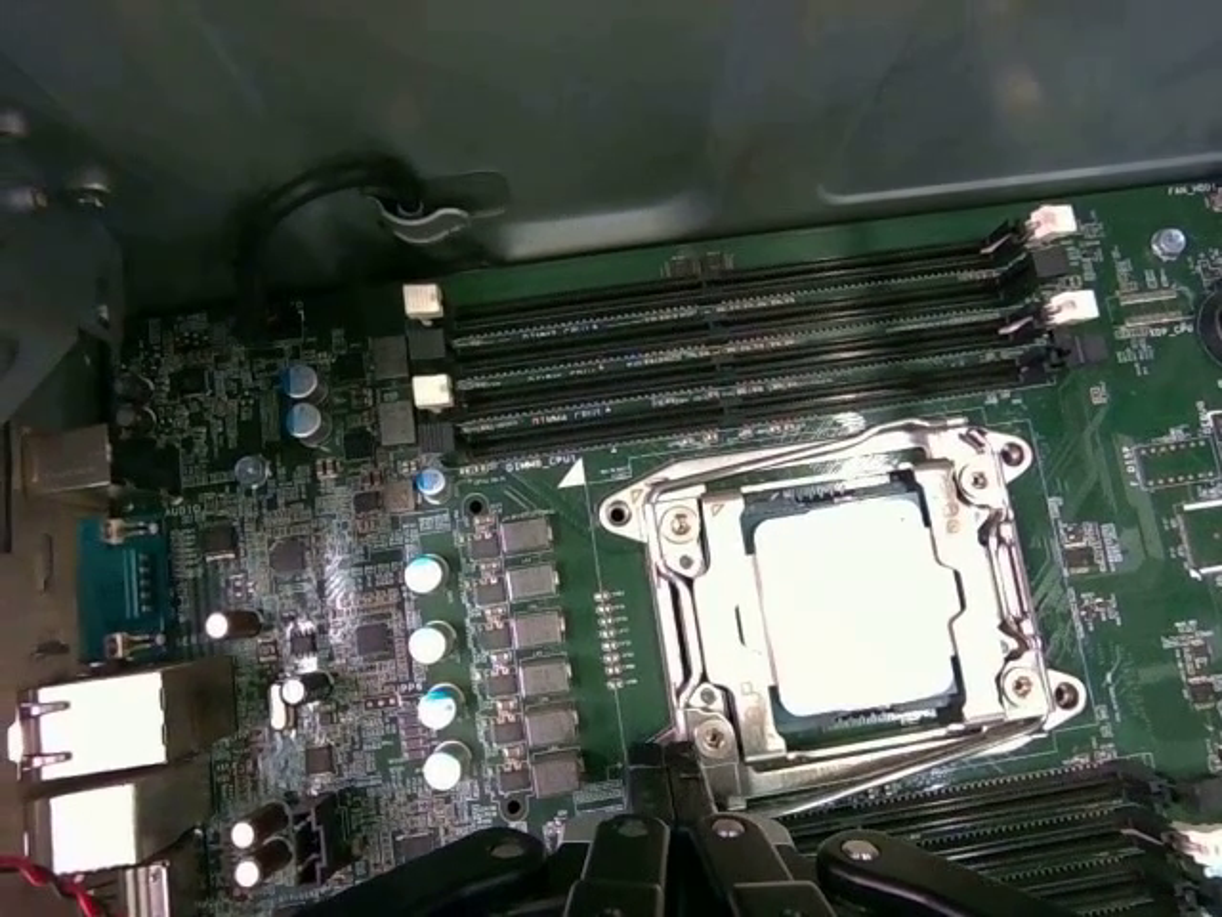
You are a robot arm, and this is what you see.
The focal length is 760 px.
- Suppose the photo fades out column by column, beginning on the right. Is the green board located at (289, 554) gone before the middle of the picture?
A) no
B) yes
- A)
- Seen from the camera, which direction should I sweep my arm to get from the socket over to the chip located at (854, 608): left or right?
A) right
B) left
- A)
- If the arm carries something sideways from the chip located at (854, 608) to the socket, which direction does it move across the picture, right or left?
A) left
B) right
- A)
